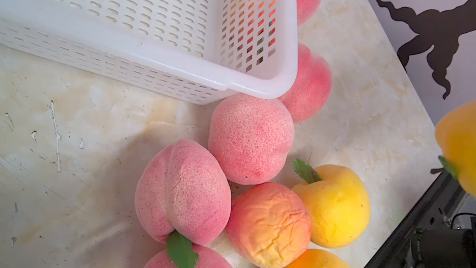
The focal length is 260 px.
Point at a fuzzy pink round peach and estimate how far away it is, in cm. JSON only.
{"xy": [183, 190], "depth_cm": 17.3}
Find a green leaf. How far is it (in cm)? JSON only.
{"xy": [183, 256], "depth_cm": 15.9}
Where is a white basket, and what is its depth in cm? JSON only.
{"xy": [158, 12], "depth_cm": 28.0}
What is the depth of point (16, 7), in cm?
12.3
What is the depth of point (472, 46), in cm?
49.4
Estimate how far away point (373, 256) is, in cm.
34.0
